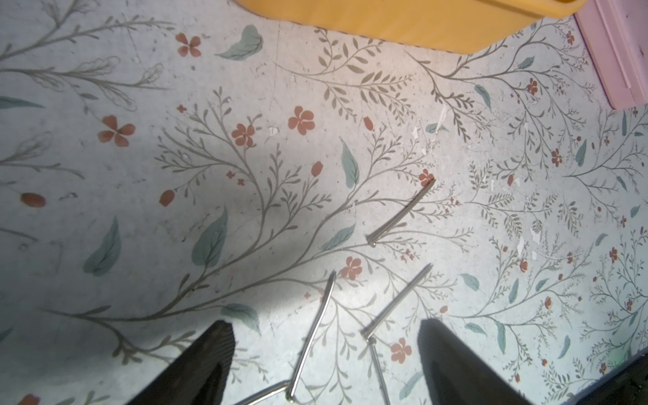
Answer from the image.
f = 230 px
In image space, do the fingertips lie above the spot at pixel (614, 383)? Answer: Yes
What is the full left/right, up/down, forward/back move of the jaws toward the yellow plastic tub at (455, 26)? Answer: Right 8.4 centimeters, up 11.6 centimeters and forward 11.3 centimeters
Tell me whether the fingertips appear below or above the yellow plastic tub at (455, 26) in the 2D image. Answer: Below
